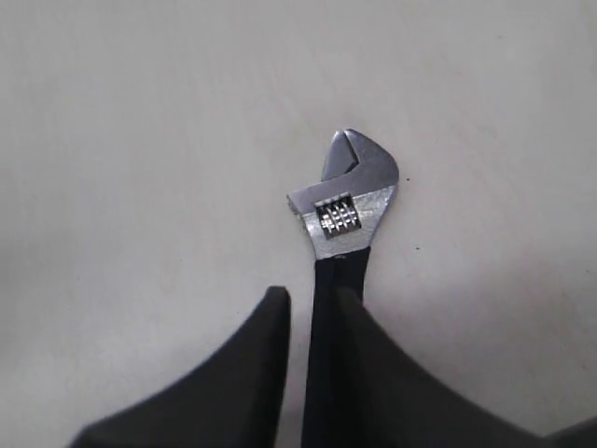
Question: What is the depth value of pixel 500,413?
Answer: 0.178 metres

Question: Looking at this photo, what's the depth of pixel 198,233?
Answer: 0.204 metres

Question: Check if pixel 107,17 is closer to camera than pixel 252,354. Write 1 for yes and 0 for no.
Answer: 0

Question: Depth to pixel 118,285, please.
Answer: 0.199 metres

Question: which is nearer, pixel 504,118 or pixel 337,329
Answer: pixel 337,329

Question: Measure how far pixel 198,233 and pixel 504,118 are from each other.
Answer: 0.150 metres

